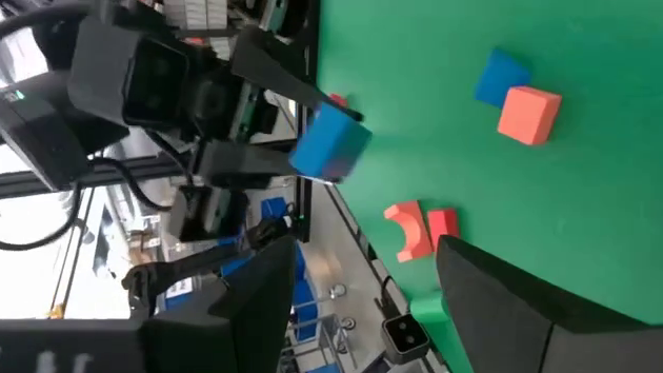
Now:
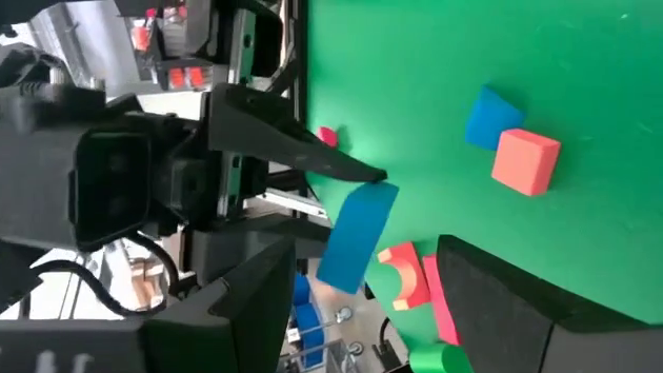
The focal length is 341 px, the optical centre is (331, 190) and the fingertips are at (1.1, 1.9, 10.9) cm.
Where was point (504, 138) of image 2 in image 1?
[511, 93]
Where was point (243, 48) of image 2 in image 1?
[274, 8]
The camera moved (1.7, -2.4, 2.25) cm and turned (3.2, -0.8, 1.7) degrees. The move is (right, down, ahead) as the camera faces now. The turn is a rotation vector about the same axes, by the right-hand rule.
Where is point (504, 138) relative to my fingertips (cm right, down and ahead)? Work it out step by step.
In image 1: (511, 93)
Lens distortion: small
Corrected for the turn = (511, 93) rotated by (-3.2, 0.8, -1.7) degrees = (512, 107)
Disparity in y = 107 - 138 = -31 px
Pixels from centre = 107 - 190 = -83 px
Depth = (focal length * move down - pixels from centre * move ahead) / disparity = (341 * (-2.4) - (-83) * 2.25) / (-31) = (-818.4 - (-186.75)) / (-31) = -631.65 / (-31) = 20.4 cm
Right of the camera = (x - centre x) * depth / focal length = (504 - 331) * 20.4 / 341 = 10.3 cm
Down from the camera = (y - centre y) * depth / focal length = (138 - 190) * 20.4 / 341 = -3.1 cm
From the fingertips = (right, down, depth) - fingertips = (10.3, -3.1, 20.4) - (1.1, 1.9, 10.9) = (9.2, -5.0, 9.5) cm
If I closed now, would that point be between the fingertips? no
